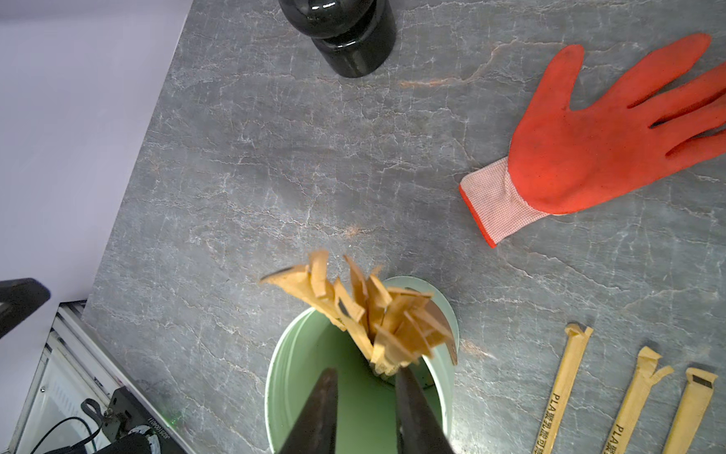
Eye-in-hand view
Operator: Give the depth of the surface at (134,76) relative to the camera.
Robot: about 0.445 m
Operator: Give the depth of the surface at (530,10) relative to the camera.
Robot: about 0.275 m
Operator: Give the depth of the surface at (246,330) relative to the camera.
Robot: about 0.360 m
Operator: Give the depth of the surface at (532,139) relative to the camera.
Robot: about 0.256 m
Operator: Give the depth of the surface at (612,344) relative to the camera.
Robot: about 0.231 m
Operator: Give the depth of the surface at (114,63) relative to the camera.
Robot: about 0.423 m
